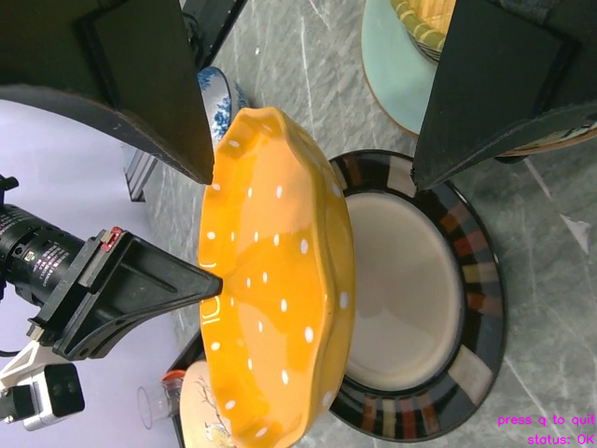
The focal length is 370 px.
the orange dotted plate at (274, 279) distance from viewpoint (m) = 0.212
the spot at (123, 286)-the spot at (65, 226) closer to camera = spot at (123, 286)
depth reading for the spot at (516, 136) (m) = 0.089
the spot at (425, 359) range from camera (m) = 0.263
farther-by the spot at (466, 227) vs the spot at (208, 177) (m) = 0.086
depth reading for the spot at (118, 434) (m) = 0.567
